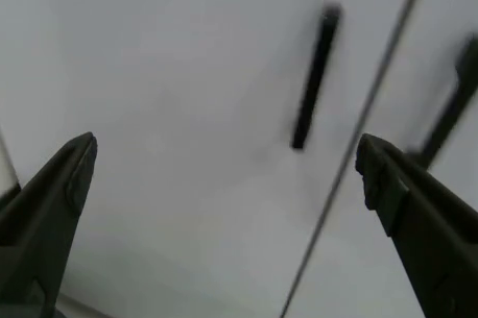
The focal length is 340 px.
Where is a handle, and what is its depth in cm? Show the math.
Pixel: (333, 9)
Edges: (299, 149), (333, 4)
Apparent size = sqrt((333 - 299)**2 + (149 - 4)**2) = 149 px
True size ~ 10.1 cm
Distance = focal length * true size / apparent size = 340 * 10.1 / 149 = 23.0 cm
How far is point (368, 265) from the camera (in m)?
0.32
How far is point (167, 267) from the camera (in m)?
0.46
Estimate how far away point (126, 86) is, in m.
0.31
